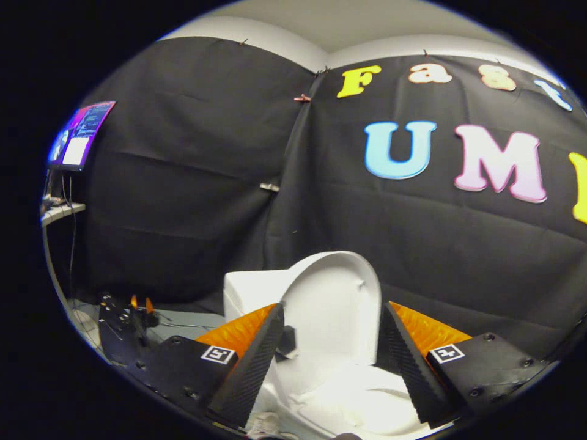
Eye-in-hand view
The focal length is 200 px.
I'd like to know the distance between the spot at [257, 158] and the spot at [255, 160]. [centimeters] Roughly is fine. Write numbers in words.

Two centimetres

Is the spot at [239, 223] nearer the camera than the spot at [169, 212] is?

No

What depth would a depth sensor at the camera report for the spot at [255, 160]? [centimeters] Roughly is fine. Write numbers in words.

One hundred ten centimetres

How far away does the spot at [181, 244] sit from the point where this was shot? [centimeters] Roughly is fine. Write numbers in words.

Ninety centimetres

